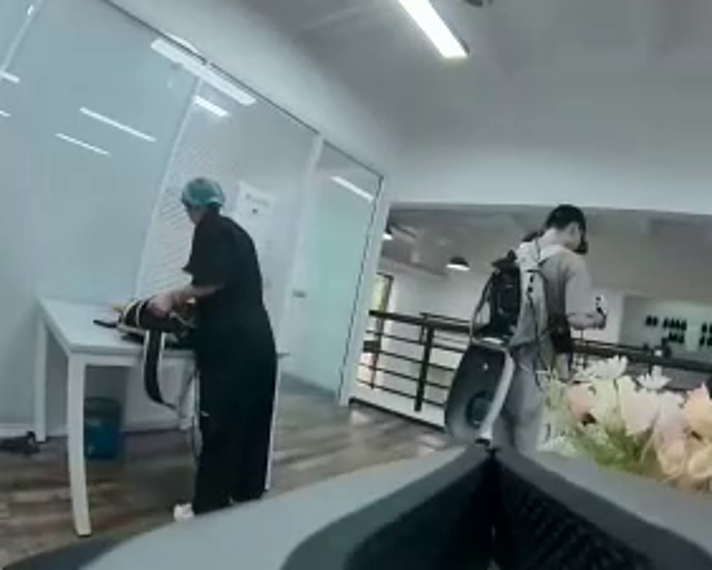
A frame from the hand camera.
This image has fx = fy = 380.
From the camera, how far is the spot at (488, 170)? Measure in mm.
3408

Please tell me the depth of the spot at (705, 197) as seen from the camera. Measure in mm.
2035

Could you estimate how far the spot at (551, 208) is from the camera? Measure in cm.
291

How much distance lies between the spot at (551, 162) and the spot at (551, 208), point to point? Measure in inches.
18

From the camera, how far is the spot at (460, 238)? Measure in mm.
4359

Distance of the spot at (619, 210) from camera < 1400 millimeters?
No

